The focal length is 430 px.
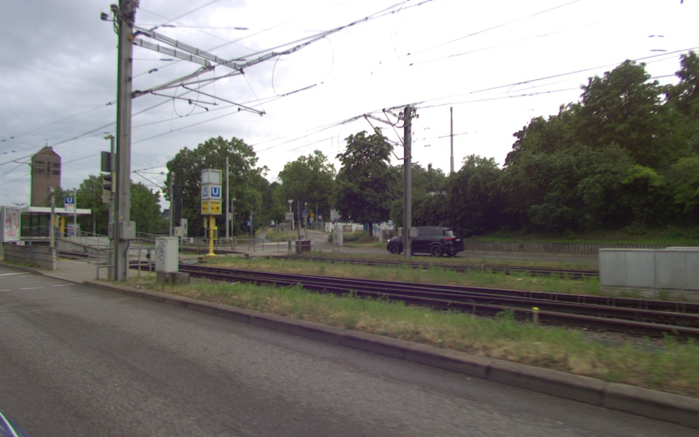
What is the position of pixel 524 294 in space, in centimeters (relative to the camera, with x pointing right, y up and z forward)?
(406, -172, 991)

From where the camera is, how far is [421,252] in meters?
25.1

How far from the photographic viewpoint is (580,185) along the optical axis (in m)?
25.4

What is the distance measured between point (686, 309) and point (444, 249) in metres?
16.1

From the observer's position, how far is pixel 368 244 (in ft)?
136

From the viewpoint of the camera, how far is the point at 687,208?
23.9 metres

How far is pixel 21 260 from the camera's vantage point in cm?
1902

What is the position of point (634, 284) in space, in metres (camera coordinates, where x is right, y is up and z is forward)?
(6.59, -1.48, 9.82)

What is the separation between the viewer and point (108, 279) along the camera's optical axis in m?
12.9

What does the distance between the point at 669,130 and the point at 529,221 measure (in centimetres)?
1266

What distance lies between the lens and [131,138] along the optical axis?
497 inches

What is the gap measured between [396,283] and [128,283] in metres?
7.19

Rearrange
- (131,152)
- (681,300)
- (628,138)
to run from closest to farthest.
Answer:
(681,300)
(131,152)
(628,138)

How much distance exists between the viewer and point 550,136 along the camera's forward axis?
41556 mm

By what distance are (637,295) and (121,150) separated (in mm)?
13789

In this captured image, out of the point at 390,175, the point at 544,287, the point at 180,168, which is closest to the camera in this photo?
the point at 544,287

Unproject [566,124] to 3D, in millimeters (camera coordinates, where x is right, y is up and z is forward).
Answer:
(17481, 7313, 34321)

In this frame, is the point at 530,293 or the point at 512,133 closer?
the point at 530,293

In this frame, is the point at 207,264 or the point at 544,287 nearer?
the point at 544,287

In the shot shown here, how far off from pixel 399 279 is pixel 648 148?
27.5 meters

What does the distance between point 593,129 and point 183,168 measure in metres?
53.0

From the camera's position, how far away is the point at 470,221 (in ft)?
103
